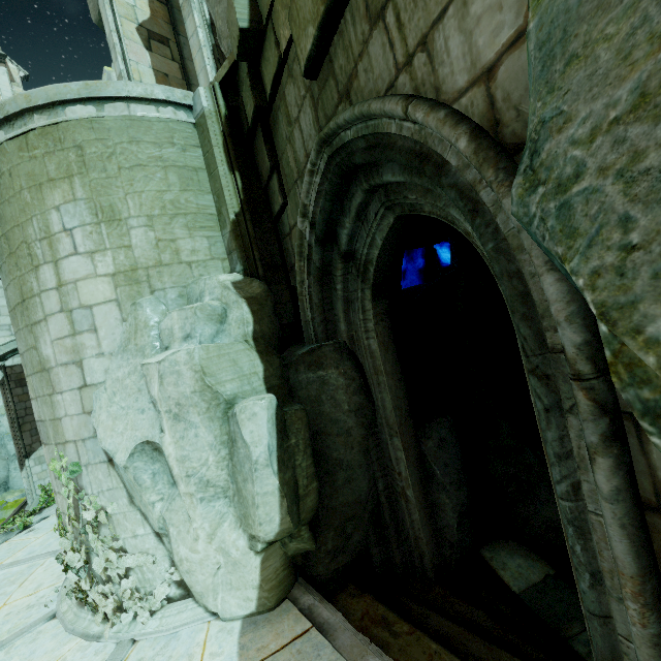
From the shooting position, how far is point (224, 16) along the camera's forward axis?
5.04 metres

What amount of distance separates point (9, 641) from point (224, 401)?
539cm

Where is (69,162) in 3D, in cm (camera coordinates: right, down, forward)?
(-383, -247, 486)

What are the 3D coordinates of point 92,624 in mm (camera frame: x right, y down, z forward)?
(-3582, 4421, 4973)

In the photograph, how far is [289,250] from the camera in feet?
18.2

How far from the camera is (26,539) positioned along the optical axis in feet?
29.1

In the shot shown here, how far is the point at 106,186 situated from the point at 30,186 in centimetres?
114

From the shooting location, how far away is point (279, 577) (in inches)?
182

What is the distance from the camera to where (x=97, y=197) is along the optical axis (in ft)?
16.0

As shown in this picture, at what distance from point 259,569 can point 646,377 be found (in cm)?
512

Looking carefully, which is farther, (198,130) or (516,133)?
(198,130)

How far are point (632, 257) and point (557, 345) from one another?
984 millimetres

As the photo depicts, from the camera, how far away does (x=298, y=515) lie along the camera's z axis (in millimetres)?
4438

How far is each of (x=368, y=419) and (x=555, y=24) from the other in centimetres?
462

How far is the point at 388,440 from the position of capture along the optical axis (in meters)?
5.02

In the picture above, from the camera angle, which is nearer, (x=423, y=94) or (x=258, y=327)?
(x=423, y=94)

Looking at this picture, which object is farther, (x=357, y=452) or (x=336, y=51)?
(x=357, y=452)

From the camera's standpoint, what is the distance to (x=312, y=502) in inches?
182

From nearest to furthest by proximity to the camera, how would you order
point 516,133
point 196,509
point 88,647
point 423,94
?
point 516,133, point 423,94, point 196,509, point 88,647

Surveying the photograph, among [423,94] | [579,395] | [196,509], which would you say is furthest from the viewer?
[196,509]

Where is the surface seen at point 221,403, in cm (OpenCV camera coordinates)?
(-139, 93, 422)

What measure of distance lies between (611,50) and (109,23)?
582 inches

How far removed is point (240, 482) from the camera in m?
4.21
